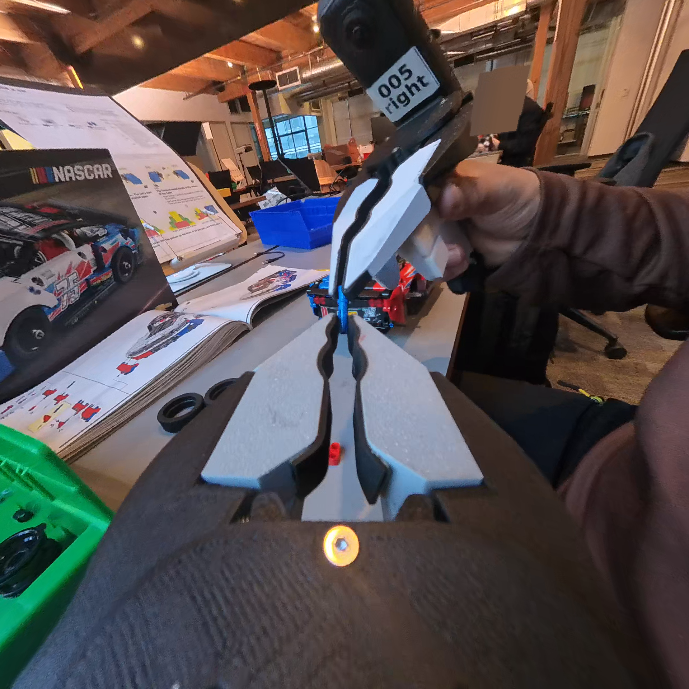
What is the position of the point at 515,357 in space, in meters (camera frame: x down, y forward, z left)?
(0.045, 0.996, -0.589)

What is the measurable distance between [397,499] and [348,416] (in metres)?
0.190

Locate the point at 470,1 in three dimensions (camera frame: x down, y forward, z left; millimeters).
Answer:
(-5397, 4545, -1978)

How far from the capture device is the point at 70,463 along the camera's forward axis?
261mm

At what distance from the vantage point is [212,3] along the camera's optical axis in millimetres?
3832

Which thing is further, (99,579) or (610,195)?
(610,195)

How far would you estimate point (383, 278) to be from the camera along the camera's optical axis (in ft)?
0.620

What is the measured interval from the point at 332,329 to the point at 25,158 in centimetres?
49.5

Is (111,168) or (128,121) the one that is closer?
(111,168)

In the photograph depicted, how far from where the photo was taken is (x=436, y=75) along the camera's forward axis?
0.179 m

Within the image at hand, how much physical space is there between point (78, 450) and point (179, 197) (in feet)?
2.009

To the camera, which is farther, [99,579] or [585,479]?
[585,479]

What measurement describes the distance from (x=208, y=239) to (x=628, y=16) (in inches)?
287.60

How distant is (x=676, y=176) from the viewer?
3516mm

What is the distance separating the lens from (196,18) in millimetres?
3981

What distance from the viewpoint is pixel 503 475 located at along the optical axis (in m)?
0.065

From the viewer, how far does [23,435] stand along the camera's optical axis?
0.140m

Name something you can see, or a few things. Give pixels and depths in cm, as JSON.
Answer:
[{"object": "small blue plastic peg", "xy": [342, 309], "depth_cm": 13.9}]
